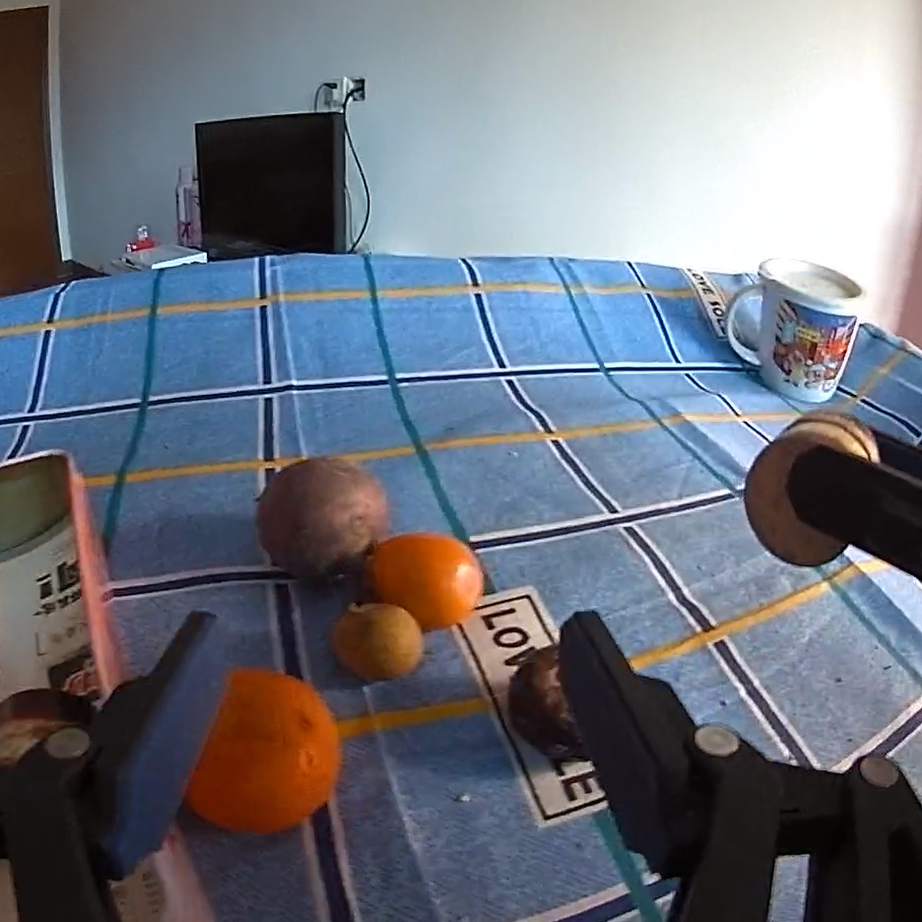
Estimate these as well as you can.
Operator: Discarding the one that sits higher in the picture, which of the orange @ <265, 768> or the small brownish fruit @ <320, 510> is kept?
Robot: the orange
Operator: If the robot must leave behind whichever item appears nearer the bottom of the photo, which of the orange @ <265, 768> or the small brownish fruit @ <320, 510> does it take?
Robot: the small brownish fruit
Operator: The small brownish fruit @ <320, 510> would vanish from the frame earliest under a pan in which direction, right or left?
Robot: right
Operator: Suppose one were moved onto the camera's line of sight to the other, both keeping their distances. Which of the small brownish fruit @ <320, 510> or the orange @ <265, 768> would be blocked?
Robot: the small brownish fruit
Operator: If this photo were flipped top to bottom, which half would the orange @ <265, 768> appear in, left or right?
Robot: left
